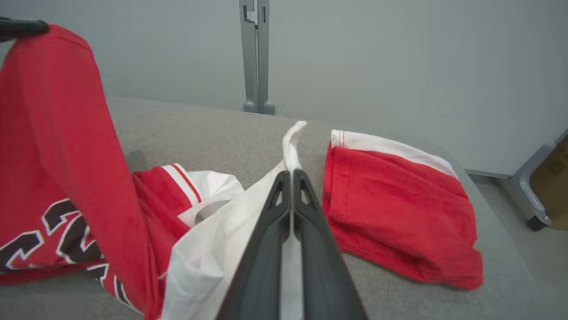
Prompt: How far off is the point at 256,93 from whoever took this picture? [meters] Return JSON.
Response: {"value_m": 0.688}

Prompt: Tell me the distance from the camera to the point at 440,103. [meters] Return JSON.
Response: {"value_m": 0.607}

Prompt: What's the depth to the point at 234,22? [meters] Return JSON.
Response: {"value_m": 0.563}

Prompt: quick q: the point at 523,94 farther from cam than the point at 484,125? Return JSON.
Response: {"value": false}

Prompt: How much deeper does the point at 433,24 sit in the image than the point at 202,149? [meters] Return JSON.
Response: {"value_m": 0.171}

